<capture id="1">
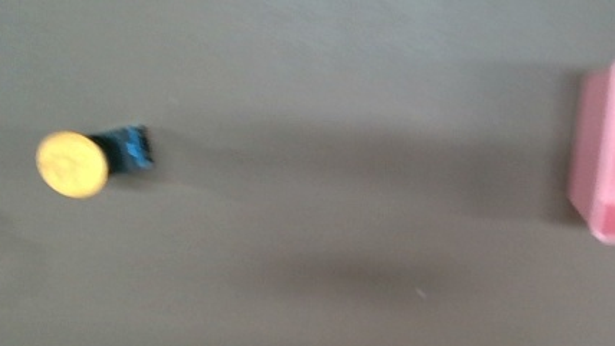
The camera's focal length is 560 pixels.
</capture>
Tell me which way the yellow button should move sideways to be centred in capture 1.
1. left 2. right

2

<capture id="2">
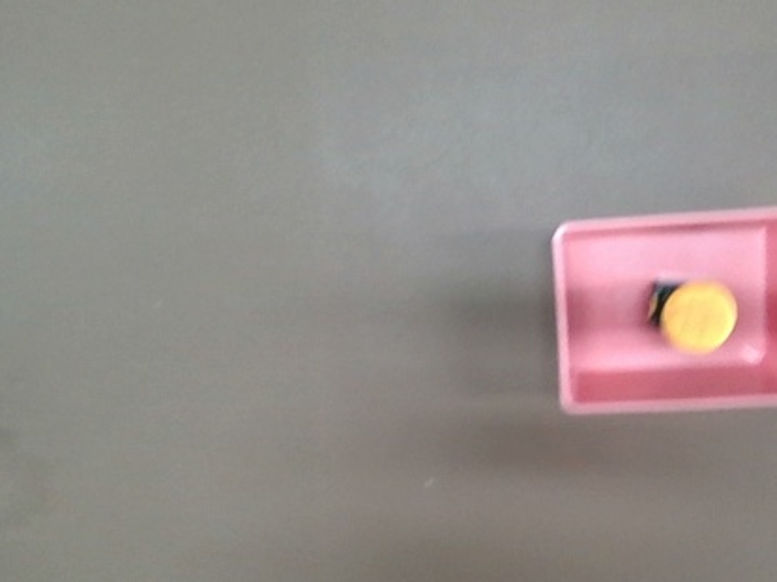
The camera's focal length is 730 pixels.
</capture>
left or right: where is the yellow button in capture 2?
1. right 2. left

1

